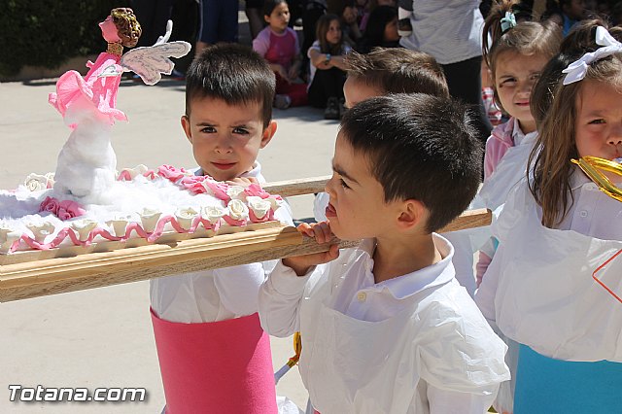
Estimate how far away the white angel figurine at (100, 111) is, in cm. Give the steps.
Edge pixels: (168, 20), (66, 198)
True size ≈ 38.8 cm
Size in the image = √((168 − 66)² + (198 − 20)²) = 205 px
Focal length ≈ 840 px
Depth = focal length × true size / size in the image = 840 × 38.8 / 205 = 159.0 cm
